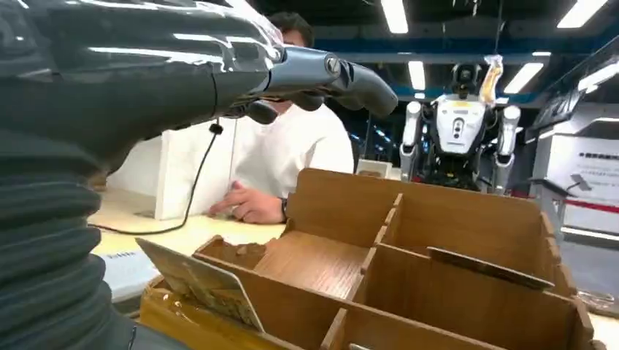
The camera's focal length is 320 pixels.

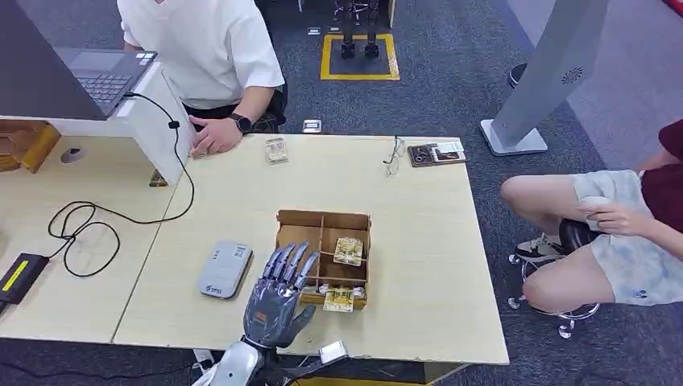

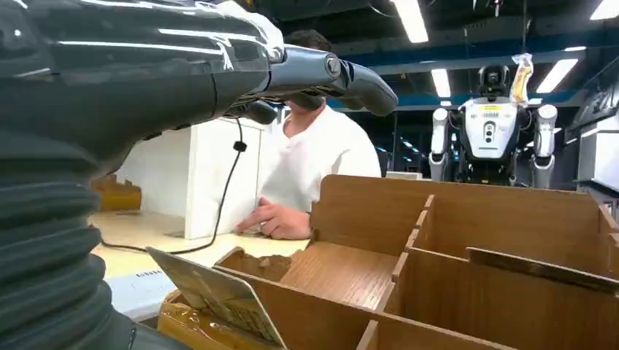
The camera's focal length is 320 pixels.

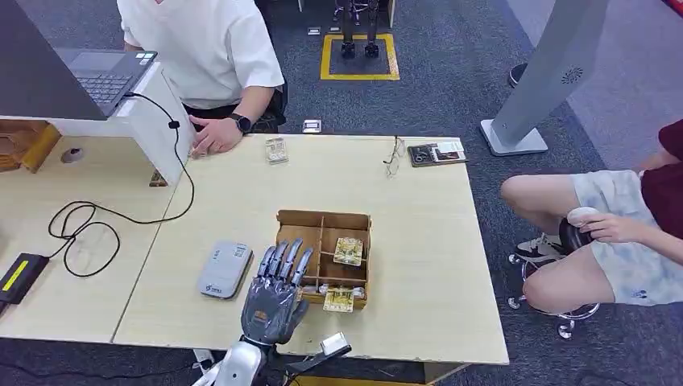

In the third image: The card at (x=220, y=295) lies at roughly 11.6 cm from the camera.
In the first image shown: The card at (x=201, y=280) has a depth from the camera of 12.5 cm.
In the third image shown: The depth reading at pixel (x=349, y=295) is 20.1 cm.
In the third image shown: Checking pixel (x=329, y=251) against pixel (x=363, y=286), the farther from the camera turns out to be pixel (x=329, y=251).
